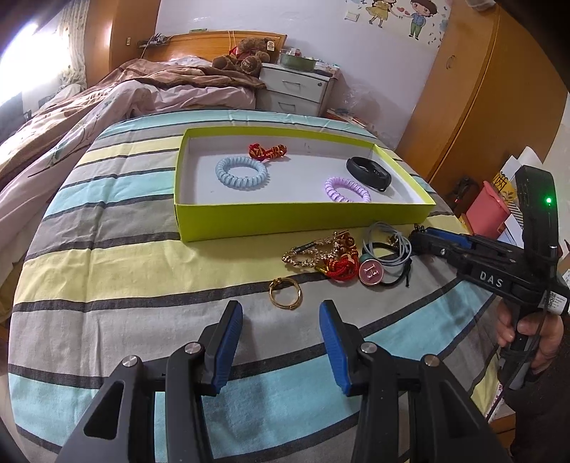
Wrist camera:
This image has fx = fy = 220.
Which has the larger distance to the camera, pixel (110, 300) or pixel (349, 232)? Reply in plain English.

It would be pixel (349, 232).

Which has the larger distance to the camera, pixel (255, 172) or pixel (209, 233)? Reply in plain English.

It would be pixel (255, 172).

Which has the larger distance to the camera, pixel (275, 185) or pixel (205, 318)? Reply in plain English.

It would be pixel (275, 185).

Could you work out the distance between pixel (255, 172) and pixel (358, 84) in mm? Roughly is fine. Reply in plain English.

1556 millimeters or so.

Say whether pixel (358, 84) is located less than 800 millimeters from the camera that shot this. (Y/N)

N

